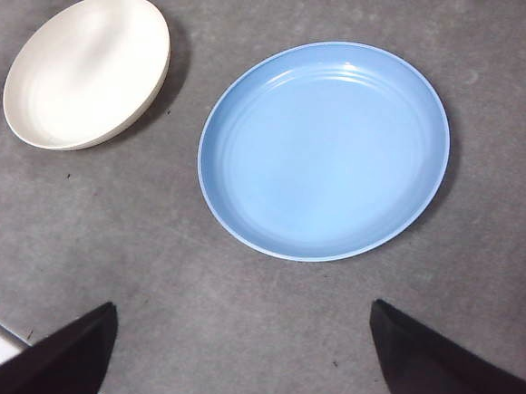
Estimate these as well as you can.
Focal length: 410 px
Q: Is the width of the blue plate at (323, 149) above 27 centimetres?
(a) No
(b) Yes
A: (a)
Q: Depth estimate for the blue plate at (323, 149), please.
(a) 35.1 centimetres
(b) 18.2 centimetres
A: (a)
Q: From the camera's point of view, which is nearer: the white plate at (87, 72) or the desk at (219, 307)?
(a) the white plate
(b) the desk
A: (b)
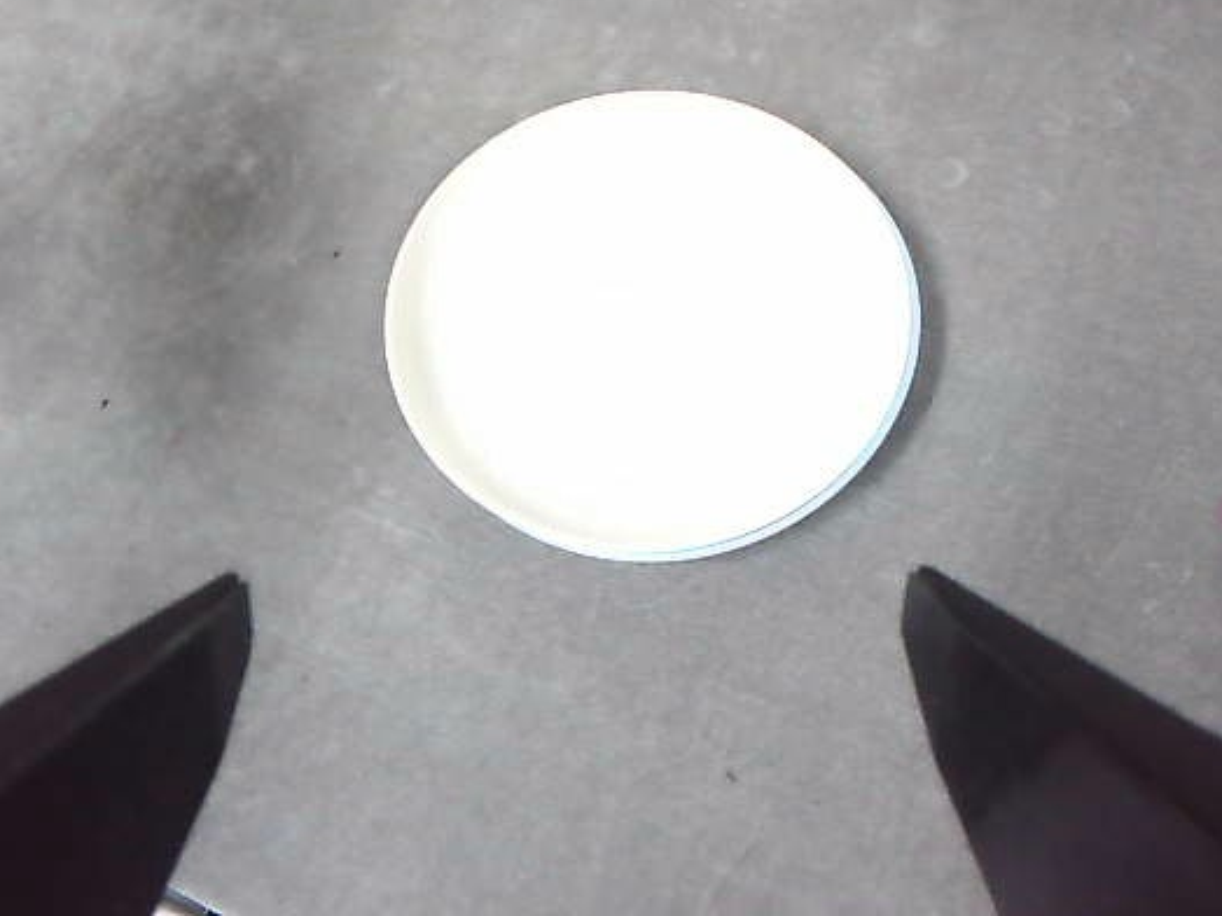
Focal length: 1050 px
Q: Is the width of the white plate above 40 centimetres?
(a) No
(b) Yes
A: (a)
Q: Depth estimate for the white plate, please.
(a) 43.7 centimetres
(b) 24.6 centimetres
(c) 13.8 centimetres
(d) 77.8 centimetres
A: (a)
